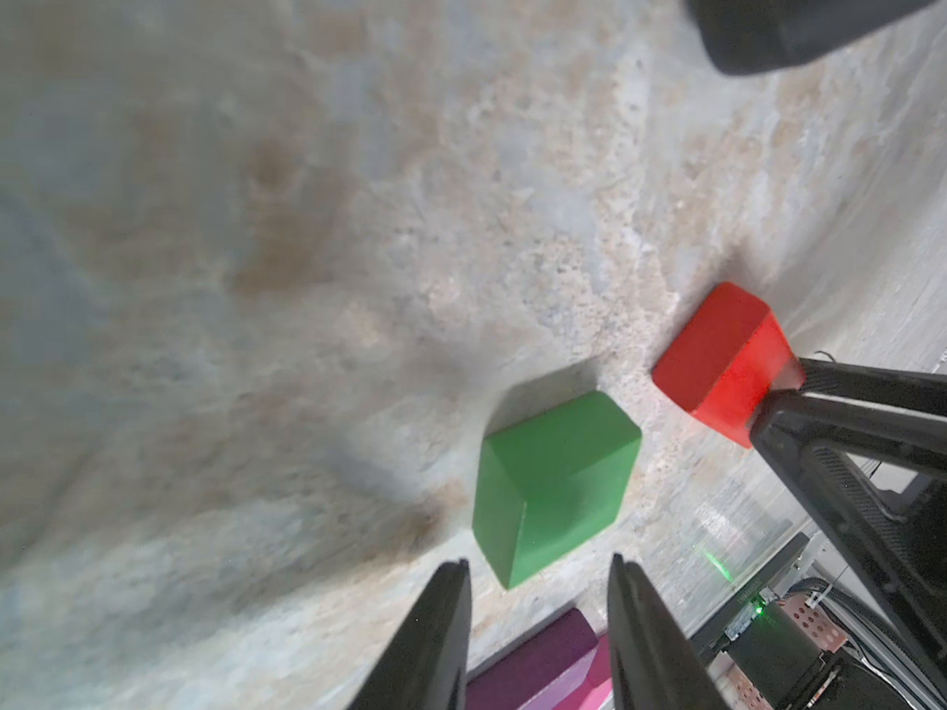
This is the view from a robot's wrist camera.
Q: For a 7 cm opening, is the small green block at <559, 474> narrow enough?
A: yes
Q: What's the z-distance of the small green block at <559, 474> from the camera?
A: 8.6 cm
